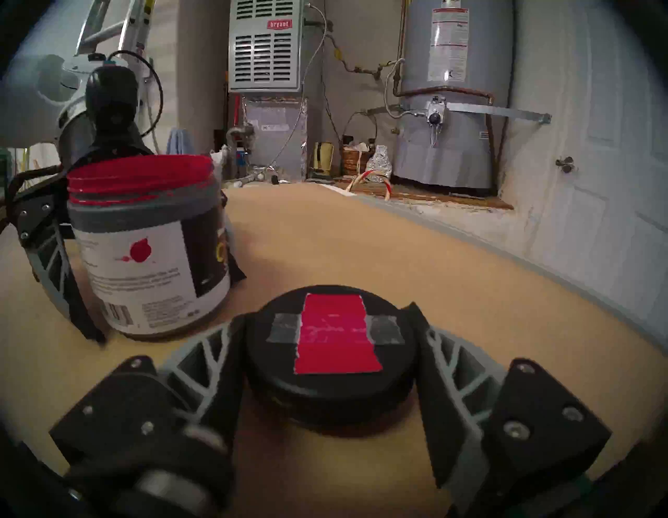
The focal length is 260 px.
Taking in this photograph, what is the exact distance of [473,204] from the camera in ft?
4.122

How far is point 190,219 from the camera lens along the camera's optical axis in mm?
99

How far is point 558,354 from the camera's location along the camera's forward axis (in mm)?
118

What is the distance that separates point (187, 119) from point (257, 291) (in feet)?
5.005

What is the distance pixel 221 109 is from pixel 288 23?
0.764 metres

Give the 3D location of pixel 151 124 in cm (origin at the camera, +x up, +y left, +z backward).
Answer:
(68.7, 95.2, -119.9)

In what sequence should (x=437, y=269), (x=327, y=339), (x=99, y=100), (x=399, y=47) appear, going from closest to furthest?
(x=327, y=339) → (x=99, y=100) → (x=437, y=269) → (x=399, y=47)

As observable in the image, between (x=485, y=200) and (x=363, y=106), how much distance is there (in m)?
1.033

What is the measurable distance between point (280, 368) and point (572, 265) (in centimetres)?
124.8

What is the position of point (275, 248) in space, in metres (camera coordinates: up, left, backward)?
(0.004, 0.047, -0.213)

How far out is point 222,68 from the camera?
1.450 metres

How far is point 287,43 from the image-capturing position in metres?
1.028

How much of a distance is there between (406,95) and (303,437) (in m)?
1.613

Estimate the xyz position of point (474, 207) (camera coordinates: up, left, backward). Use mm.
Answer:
(234, -736, -1235)

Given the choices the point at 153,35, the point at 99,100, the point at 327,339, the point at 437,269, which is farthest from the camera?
the point at 153,35

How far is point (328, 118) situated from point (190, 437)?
1.913 m

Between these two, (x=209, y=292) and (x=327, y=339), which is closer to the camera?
(x=327, y=339)

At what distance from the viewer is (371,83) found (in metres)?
1.645

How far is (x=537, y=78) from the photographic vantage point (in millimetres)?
991

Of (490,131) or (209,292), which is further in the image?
(490,131)

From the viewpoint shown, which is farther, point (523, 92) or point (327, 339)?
point (523, 92)

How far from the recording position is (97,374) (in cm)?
8.9

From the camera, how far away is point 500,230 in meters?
1.275
